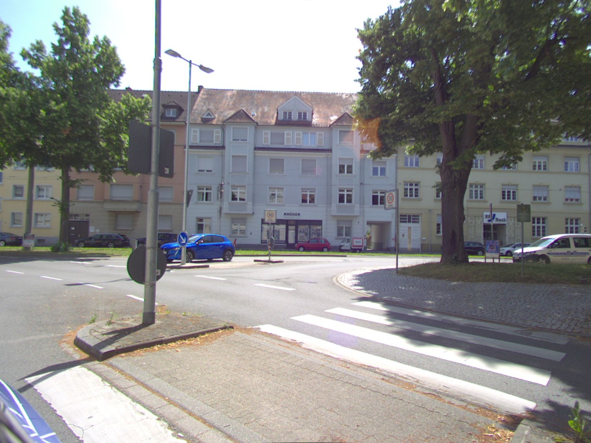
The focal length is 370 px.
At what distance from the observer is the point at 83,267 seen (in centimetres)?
1526

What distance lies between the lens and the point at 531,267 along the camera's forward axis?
36.5 ft

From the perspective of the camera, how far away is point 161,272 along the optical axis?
43.5 ft

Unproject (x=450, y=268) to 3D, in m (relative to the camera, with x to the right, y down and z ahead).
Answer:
(5.14, 1.51, 12.00)

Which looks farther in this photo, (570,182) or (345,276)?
(570,182)

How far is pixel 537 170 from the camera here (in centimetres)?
4041

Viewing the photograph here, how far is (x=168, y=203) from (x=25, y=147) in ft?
56.0

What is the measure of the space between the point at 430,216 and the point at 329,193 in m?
11.4

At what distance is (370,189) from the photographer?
4052 cm

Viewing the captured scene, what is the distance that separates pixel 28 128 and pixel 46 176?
24.2m

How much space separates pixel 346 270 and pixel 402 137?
598cm

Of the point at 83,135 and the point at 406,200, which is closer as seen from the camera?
the point at 83,135

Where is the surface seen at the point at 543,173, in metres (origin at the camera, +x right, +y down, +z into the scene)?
(27.96, -5.29, 40.40)

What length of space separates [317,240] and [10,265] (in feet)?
80.5

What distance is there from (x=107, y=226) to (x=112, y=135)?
1962 centimetres

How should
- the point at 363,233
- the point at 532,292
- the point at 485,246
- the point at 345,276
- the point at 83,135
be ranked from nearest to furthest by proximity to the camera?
the point at 532,292 → the point at 345,276 → the point at 485,246 → the point at 83,135 → the point at 363,233

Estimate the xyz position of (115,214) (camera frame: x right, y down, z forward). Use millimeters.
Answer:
(-19442, -722, 40747)

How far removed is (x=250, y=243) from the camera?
40.4 meters

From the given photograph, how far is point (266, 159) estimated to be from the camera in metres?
40.8

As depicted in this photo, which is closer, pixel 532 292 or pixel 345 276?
pixel 532 292

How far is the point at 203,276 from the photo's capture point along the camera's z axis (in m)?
12.4

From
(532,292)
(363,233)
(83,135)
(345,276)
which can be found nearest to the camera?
(532,292)

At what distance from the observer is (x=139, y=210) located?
4053 centimetres
